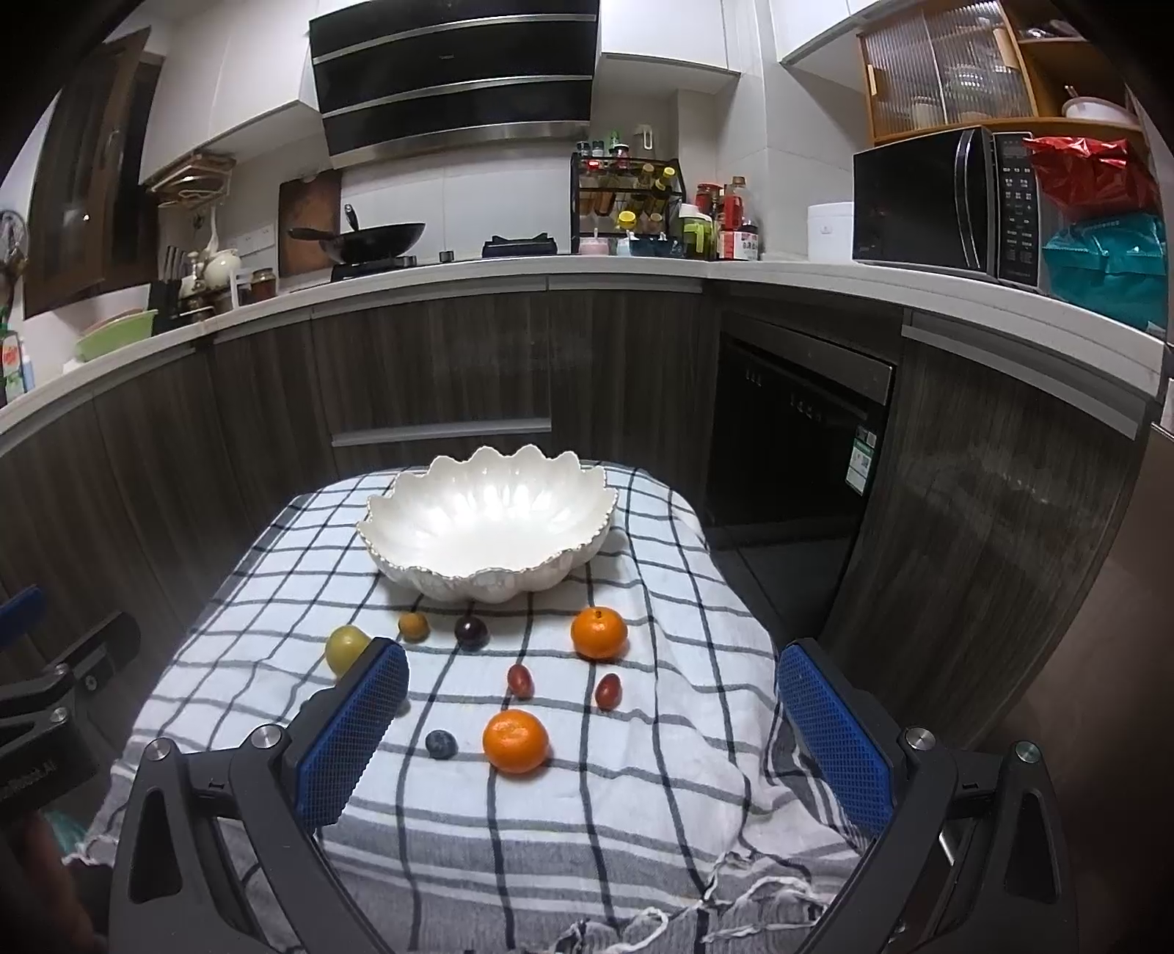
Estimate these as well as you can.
> Using the camera axes x right, y down, z forward, what are the x, y, z coordinates of the green apple in inches?
[-7.7, 4.4, 12.2]
> where is the blueberry relative to the camera? answer as x, y, z in inches, using x right, y down, z forward.
[-4.2, 6.4, 10.6]
> Please provide the camera-relative position of the dark plum as an (x, y, z) triple in inches, using the convention x right, y down, z forward.
[-4.1, 4.2, 14.5]
> Determine the vector, in inches, from the camera's origin to the mandarin, with components along x right, y down, z forward.
[0.2, 4.0, 13.8]
